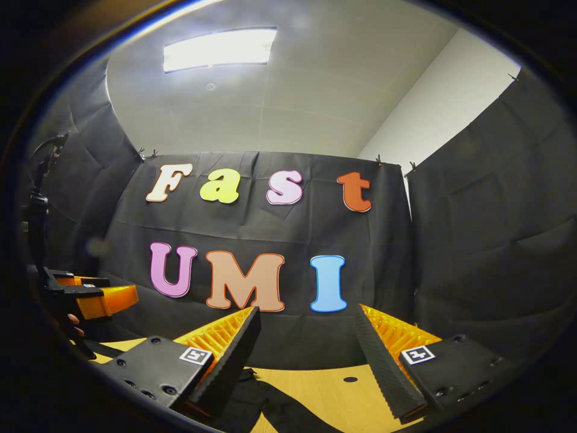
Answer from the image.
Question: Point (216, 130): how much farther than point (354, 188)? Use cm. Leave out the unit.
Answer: 87.9

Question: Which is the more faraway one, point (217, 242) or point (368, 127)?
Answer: point (368, 127)

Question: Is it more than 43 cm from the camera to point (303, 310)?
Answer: yes

